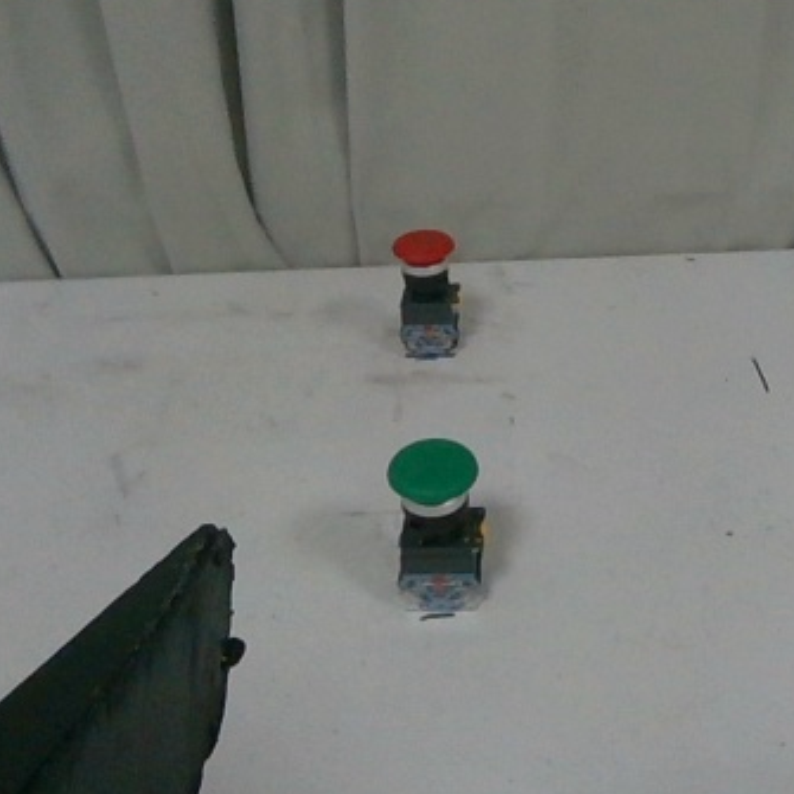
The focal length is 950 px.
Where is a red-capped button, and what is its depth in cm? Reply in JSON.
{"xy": [420, 247], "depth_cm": 57.3}
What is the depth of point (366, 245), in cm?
69.5
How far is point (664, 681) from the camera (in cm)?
39.1
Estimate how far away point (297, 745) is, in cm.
37.0
